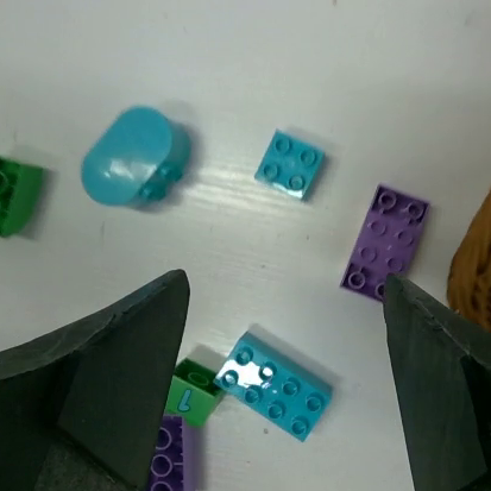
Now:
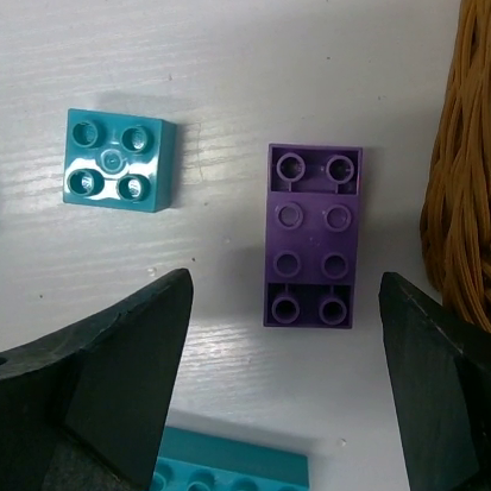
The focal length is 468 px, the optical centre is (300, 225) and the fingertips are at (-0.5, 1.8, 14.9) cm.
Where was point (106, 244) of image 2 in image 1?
[263, 210]
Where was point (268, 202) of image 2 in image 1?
[366, 215]
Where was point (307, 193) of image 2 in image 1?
[391, 218]
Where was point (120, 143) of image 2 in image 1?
[298, 156]
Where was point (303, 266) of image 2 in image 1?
[375, 258]
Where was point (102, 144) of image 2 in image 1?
[288, 153]
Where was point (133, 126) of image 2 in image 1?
[309, 149]
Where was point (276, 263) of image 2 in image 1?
[360, 252]
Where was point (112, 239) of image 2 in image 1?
[268, 208]
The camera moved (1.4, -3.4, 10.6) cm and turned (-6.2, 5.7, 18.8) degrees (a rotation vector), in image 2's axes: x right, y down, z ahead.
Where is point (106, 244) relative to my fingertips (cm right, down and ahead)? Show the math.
Same point in image 1: (263, 210)
Lens distortion: small
Corrected for the turn = (263, 210) rotated by (6.2, -5.7, -18.8) degrees = (205, 180)
Parallax in x = 205 - 106 = 99 px
Pixels from centre = 205 - 300 = -95 px
Depth = (focal length × move right - pixels from centre × move ahead) / parallax = (468 × 1.4 - (-95) × 10.6) / 99 = (655.2 - (-1007)) / 99 = 1662.2 / 99 = 16.8 cm
Right of the camera = (x - centre x) × depth / focal length = (106 - 300) × 16.8 / 468 = -7.0 cm
Down from the camera = (y - centre y) × depth / focal length = (244 - 225) × 16.8 / 468 = 0.7 cm
Offset = (right, down, depth) - fingertips = (-7.0, 0.7, 16.8) - (-0.5, 1.8, 14.9) = (-6.5, -1.1, 1.9) cm
Is that point where the fingertips would close? no
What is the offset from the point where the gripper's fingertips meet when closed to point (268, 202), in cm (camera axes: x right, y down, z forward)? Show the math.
Same point in image 1: (366, 215)
Lens distortion: small
Corrected for the turn = (366, 215) rotated by (6.2, -5.7, -18.8) degrees = (305, 152)
Parallax in y = 152 - 202 = -50 px
Pixels from centre = 152 - 225 = -73 px
Depth = (focal length × move down - pixels from centre × move ahead) / parallax = (468 × (-3.4) - (-73) × 10.6) / (-50) = (-1591.2 - (-773.8)) / (-50) = -817.4 / (-50) = 16.3 cm
Right of the camera = (x - centre x) × depth / focal length = (268 - 300) × 16.3 / 468 = -1.1 cm
Down from the camera = (y - centre y) × depth / focal length = (202 - 225) × 16.3 / 468 = -0.8 cm
Offset = (right, down, depth) - fingertips = (-1.1, -0.8, 16.3) - (-0.5, 1.8, 14.9) = (-0.6, -2.6, 1.4) cm
Is that point where the fingertips would close? no
